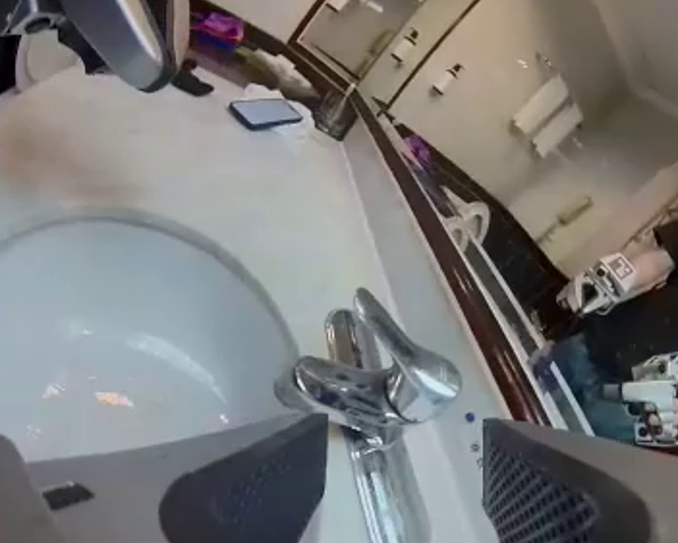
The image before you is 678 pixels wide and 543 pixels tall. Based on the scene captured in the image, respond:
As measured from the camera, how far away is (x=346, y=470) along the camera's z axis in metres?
0.228

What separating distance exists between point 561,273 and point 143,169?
6.493ft

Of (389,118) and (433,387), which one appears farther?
(389,118)

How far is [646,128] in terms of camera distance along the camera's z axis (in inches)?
39.18

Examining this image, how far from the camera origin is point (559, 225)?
141.4cm

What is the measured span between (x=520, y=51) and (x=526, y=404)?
161.0 centimetres

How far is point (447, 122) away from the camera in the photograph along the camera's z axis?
1.324 m

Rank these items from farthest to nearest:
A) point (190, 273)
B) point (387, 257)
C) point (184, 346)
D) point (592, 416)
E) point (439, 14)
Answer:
point (439, 14), point (592, 416), point (387, 257), point (190, 273), point (184, 346)

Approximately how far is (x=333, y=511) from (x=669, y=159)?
2077mm

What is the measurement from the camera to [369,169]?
0.623 m

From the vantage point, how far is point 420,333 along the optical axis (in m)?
0.366

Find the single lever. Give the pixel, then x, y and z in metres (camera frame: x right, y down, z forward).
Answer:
(412, 360), at (0.051, 0.065, 0.201)

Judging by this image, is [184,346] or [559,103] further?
[559,103]

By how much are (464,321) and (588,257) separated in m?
1.785

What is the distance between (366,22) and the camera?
108.2cm

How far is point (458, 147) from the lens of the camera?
1.423m

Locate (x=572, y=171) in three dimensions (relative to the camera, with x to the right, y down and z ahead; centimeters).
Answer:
(140.5, -64.2, 136.8)

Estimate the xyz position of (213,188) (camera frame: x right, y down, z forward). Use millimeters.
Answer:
(-174, -111, 391)
